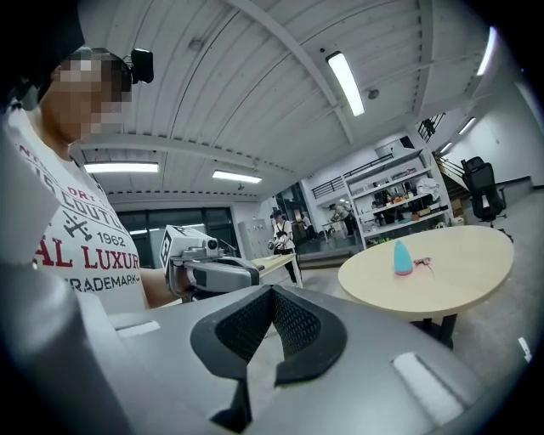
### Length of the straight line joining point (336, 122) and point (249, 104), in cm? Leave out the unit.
176.7

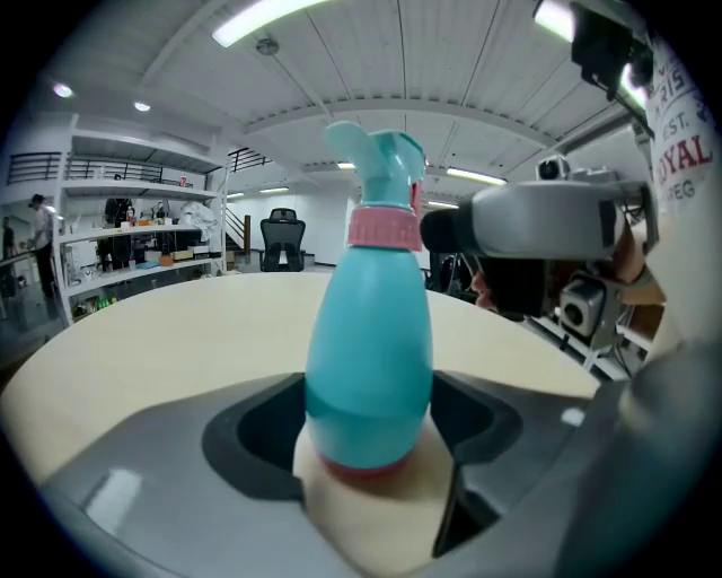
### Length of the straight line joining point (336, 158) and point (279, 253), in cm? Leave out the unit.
306.9

